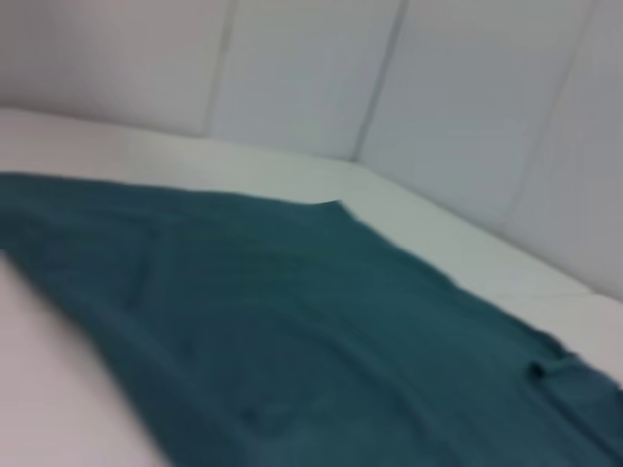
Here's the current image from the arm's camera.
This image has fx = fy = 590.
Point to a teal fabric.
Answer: (x=292, y=331)
